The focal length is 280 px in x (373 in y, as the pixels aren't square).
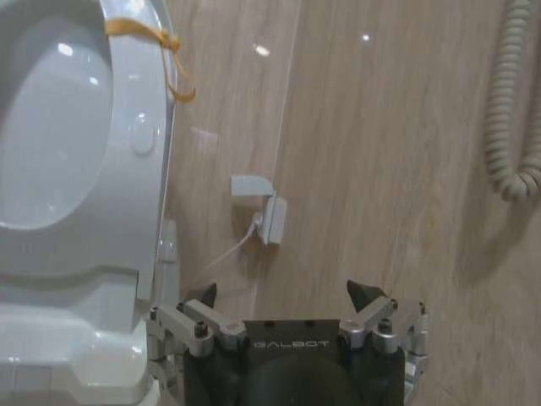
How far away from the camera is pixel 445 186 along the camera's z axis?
0.321 metres

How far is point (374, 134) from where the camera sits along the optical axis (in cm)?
46.2

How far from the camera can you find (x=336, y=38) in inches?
25.34

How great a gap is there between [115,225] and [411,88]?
17.88 inches

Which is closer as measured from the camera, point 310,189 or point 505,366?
point 505,366

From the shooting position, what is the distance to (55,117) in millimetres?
438

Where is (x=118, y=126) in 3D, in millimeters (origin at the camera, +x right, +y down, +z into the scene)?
(-224, -91, 391)

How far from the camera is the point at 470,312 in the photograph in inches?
10.82

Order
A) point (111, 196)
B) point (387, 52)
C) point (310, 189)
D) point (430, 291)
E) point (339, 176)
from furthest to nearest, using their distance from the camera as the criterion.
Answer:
point (310, 189) → point (339, 176) → point (387, 52) → point (111, 196) → point (430, 291)

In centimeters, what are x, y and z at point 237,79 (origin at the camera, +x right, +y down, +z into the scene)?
(-10.6, -28.3, 78.5)

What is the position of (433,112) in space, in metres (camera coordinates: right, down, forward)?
(0.207, -0.095, 0.351)

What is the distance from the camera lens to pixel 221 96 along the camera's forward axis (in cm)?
77.3

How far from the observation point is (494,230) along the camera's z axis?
0.864ft

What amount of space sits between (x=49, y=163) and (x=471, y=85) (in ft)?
1.962

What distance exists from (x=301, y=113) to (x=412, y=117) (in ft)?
1.417

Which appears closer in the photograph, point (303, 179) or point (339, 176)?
point (339, 176)

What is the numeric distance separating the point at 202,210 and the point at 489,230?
64.1 centimetres

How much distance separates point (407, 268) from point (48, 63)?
1.962 ft

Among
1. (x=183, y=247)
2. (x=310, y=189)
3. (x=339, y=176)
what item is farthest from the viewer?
(x=183, y=247)

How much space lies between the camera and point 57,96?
440 mm

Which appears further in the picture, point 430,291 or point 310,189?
point 310,189

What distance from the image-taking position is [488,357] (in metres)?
0.254

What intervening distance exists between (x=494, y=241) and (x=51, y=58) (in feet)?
2.096
